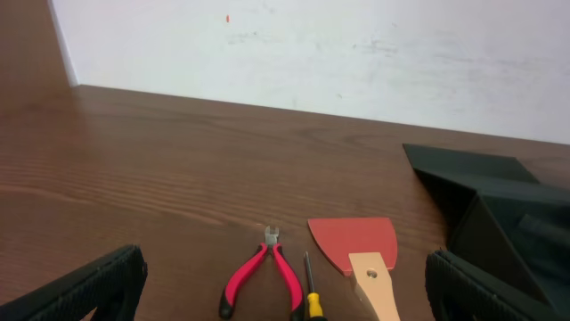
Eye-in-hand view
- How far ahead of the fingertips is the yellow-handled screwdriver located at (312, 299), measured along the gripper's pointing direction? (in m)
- About 0.102 metres.
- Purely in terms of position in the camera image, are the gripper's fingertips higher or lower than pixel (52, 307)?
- The gripper's fingertips are higher in the camera image.
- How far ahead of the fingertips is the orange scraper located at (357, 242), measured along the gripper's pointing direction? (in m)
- About 0.168 metres.
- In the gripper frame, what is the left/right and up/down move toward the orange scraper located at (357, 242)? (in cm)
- It's 7.5 centimetres right and 14.1 centimetres down in the gripper's frame.
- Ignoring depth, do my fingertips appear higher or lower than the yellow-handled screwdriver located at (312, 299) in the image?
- The fingertips are higher in the image.
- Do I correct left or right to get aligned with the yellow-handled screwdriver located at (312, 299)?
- From what I can see, right.
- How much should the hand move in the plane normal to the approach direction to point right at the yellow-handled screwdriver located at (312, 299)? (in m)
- It's 0.022 metres right and 0.146 metres down.
